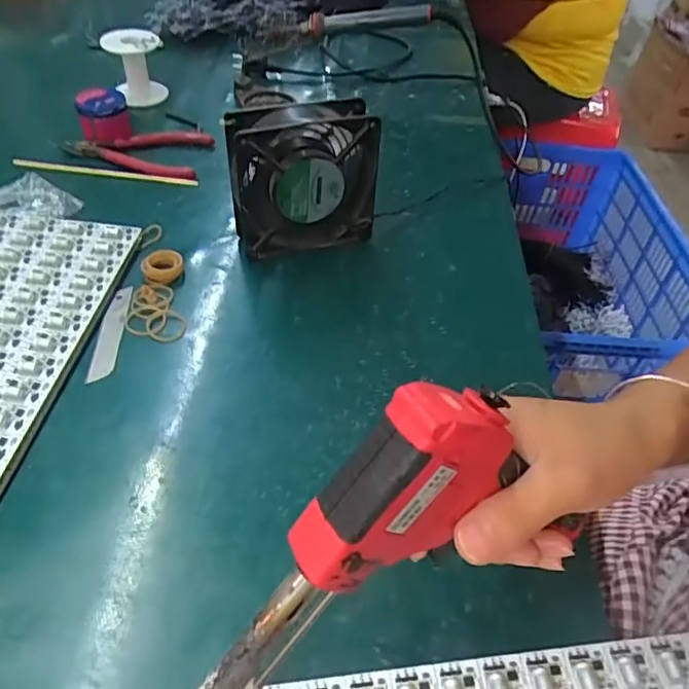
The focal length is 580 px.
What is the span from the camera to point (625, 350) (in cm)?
88.6

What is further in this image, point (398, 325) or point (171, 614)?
point (398, 325)

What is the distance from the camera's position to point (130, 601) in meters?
0.311

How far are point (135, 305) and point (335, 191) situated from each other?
190 mm

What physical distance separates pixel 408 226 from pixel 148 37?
385mm

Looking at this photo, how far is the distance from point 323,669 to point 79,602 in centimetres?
13.5

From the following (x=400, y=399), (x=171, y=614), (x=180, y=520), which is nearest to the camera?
(x=400, y=399)

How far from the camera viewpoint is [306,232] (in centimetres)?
51.1

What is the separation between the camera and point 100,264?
479 millimetres

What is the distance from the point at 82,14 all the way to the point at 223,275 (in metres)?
0.922

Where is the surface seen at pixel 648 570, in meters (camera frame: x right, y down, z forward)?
(0.207, 0.154, 0.395)

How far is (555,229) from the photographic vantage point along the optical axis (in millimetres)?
1474

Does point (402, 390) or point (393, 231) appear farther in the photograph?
point (393, 231)

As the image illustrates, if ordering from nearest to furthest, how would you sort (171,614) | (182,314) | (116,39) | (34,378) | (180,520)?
(171,614) < (180,520) < (34,378) < (182,314) < (116,39)

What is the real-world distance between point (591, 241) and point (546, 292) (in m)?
0.169

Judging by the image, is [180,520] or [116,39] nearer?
[180,520]

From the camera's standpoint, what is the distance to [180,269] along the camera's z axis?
49.2 centimetres

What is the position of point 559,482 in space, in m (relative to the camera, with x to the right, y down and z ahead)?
(0.086, 0.056, 0.232)

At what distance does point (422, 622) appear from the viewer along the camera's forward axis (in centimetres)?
30.8

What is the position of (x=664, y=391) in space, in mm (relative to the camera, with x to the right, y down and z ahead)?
(166, 24, 300)

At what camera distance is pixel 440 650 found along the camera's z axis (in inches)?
11.73

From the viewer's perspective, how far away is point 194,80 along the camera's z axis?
30.79 inches

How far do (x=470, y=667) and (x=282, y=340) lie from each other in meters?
0.255
